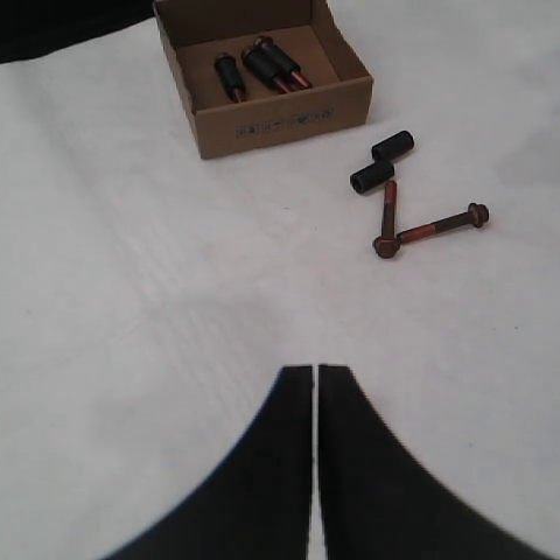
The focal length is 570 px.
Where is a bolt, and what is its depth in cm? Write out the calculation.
Pixel: (476, 216)
Endpoints: (404, 244), (487, 210)
Size in the image = sqrt((487 - 404)^2 + (244 - 210)^2) = 90 px
Real size ≈ 6.8 cm
Depth = focal length * real size / size in the image = 570 * 6.8 / 90 = 43.1 cm
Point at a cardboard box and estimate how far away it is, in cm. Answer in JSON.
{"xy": [198, 29], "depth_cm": 53.3}
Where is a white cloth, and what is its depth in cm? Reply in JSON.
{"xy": [131, 285], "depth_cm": 41.0}
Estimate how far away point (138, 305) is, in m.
0.40
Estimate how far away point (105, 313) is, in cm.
39.8
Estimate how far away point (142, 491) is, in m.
0.34
